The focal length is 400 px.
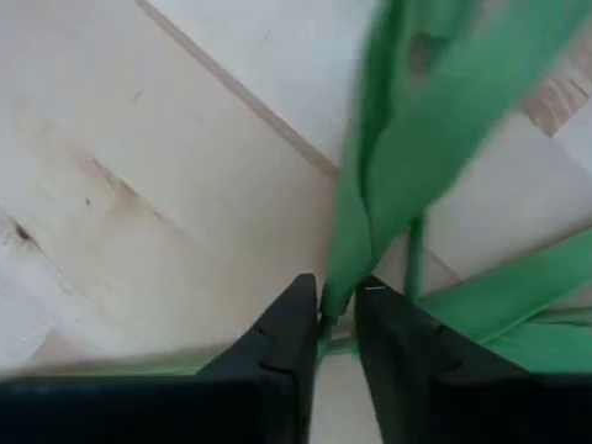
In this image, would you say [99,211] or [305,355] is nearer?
[305,355]

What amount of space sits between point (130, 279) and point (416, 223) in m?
0.086

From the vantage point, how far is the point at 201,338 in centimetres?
12.2

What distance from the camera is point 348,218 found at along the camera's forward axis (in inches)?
4.31

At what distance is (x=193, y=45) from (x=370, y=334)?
8.9cm

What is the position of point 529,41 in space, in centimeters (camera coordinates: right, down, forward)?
(6.0, -4.7, 10.2)

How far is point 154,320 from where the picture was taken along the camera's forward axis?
12.3 centimetres

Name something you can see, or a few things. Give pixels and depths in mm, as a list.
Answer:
- thin green stem (338, 301): 108 mm

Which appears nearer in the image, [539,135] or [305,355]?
[305,355]

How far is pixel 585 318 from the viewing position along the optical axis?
108mm

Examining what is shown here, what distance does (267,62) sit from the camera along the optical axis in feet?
0.359

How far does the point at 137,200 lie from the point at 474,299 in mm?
100

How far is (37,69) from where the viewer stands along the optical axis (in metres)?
0.115

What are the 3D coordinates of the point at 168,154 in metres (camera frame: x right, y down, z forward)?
(-0.037, -0.019, 0.115)

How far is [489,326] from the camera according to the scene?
0.106 meters

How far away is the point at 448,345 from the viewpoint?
0.214 ft

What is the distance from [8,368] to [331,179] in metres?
0.121
